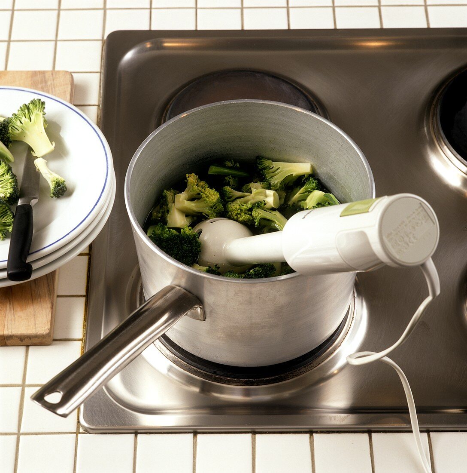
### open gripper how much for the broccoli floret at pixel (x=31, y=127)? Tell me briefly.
Around 41 mm across.

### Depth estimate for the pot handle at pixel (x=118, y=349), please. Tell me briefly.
Around 609 mm.

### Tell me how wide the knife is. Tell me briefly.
Best guess: 18 mm.

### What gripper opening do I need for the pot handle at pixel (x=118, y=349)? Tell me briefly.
Somewhere near 27 mm.

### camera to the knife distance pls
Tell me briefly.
Close to 784 mm.

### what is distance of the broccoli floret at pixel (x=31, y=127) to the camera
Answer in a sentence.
I'd estimate 855 mm.

